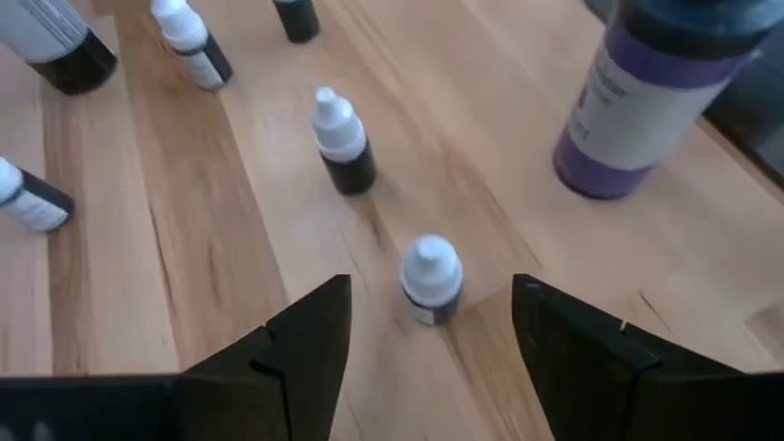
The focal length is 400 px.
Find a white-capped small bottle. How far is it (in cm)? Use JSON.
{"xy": [431, 267], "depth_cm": 10.0}
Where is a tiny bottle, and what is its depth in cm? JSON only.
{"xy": [341, 140], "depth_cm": 13.2}
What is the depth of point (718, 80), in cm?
9.9
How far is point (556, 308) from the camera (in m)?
0.08
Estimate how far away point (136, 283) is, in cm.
15.3
